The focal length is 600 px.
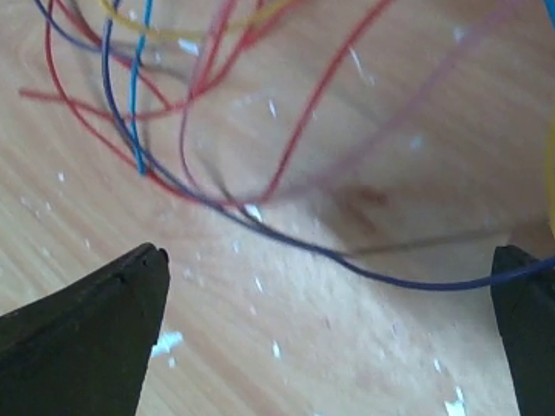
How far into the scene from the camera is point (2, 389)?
0.267 feet

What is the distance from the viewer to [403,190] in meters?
0.161

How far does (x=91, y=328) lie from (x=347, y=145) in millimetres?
88

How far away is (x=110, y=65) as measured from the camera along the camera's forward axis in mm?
214

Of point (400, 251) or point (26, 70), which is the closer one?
point (400, 251)

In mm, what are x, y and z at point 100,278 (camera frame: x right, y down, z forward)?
(-34, 14, 121)

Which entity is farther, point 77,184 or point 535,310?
point 77,184

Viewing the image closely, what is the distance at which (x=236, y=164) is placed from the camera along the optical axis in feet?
0.623

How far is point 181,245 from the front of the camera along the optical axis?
0.680 ft

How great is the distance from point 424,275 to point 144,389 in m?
0.120

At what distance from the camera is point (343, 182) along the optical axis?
17.0cm

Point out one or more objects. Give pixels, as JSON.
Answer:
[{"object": "wires", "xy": [228, 16]}]

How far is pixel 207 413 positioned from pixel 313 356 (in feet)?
0.167

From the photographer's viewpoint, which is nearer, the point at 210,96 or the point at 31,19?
the point at 210,96

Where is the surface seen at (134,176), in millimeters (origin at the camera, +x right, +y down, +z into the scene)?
(-49, -11, 215)

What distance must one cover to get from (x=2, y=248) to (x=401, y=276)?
179mm

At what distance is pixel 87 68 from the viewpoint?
0.725ft

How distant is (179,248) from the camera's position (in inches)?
8.18
